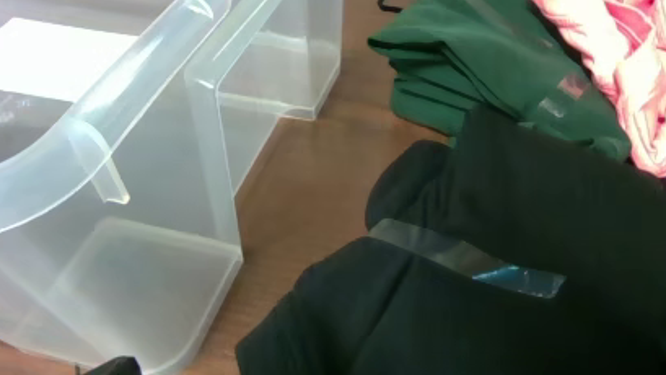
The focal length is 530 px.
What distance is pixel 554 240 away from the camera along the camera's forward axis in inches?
7.76

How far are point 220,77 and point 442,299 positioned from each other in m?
0.11

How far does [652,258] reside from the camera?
19.0cm

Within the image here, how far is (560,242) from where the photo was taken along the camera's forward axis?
7.73 inches

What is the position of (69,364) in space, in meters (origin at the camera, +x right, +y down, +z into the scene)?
(-0.109, 0.074, 0.233)

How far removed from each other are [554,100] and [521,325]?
4.69 inches

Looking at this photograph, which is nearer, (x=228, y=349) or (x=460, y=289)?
(x=460, y=289)

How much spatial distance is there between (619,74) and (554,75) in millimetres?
36

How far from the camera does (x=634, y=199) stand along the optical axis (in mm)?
208

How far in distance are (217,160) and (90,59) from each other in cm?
20.6

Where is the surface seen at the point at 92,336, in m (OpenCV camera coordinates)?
(-0.080, 0.050, 0.186)

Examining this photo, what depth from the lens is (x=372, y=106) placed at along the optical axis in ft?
1.09

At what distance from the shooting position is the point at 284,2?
0.25 m

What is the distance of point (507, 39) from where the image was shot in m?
0.26

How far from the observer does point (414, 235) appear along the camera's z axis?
207mm

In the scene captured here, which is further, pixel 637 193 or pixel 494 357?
pixel 637 193

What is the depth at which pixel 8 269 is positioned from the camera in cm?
14.8

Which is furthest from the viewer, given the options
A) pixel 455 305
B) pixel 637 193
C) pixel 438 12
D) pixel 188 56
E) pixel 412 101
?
pixel 412 101

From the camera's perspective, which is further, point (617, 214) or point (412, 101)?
point (412, 101)

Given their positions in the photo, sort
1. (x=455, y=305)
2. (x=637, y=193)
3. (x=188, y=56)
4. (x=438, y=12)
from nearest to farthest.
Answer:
(x=188, y=56) → (x=455, y=305) → (x=637, y=193) → (x=438, y=12)

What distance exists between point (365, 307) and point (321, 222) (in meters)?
0.09

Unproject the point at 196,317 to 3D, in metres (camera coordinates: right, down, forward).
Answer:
(-0.058, 0.056, 0.235)

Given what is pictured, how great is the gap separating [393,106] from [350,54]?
74 millimetres
